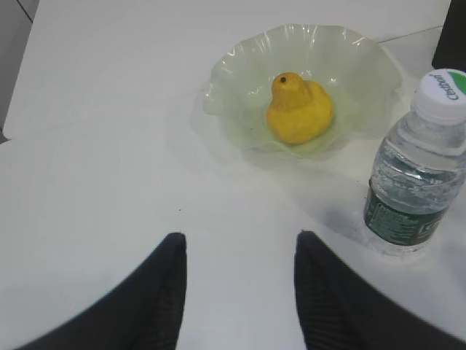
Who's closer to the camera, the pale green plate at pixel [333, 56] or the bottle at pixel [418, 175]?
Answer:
the bottle
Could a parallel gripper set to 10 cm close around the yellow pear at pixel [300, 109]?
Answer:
yes
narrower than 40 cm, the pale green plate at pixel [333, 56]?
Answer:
yes
